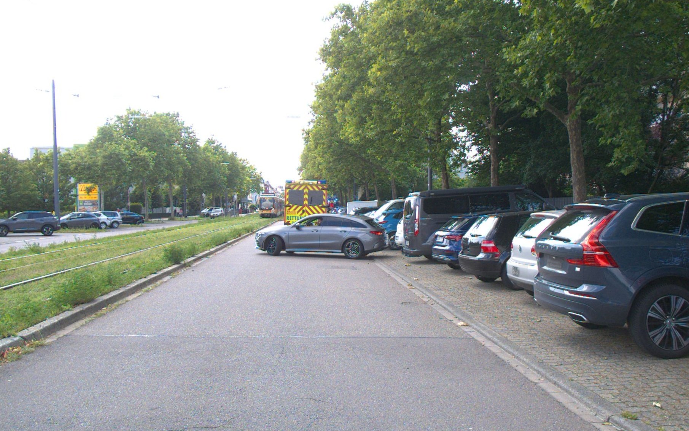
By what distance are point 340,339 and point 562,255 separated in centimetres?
275

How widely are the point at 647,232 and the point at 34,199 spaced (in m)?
59.0

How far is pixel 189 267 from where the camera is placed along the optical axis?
1572 centimetres

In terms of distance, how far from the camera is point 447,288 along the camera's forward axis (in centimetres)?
1220

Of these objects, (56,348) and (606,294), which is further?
(56,348)

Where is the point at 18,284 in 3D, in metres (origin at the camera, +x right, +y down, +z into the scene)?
(-6.79, 1.36, 12.88)

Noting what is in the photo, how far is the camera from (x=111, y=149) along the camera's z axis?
56.7 meters

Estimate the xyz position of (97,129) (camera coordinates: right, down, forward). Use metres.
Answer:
(-23.41, -7.80, 58.62)

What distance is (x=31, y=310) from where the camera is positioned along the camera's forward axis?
8122 mm

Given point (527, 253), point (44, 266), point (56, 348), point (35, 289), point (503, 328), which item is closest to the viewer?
point (56, 348)

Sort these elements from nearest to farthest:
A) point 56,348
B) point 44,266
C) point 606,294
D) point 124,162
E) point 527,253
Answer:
point 606,294 < point 56,348 < point 527,253 < point 44,266 < point 124,162

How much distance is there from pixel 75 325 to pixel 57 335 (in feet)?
2.01

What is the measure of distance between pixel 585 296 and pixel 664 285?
0.78 metres

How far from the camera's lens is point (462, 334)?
785 centimetres

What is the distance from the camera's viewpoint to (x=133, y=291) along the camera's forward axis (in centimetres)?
1114

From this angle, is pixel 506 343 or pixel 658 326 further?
pixel 506 343

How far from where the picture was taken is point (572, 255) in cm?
673

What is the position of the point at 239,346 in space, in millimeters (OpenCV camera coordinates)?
(-1192, 1412, 6974)

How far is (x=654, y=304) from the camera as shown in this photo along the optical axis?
6287 millimetres

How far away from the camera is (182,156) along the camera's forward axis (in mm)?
78632

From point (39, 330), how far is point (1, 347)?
91 cm

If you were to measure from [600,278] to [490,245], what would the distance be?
5.32 metres

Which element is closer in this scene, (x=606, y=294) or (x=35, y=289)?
(x=606, y=294)
